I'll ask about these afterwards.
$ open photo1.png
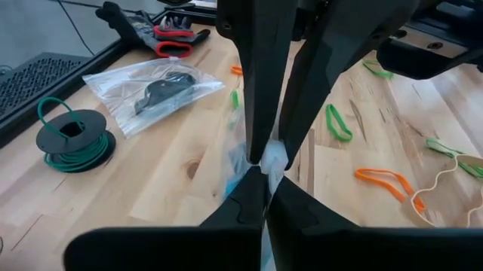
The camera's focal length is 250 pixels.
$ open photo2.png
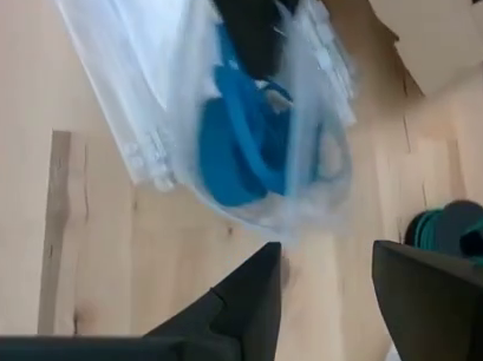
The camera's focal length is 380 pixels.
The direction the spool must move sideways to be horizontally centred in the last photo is left.
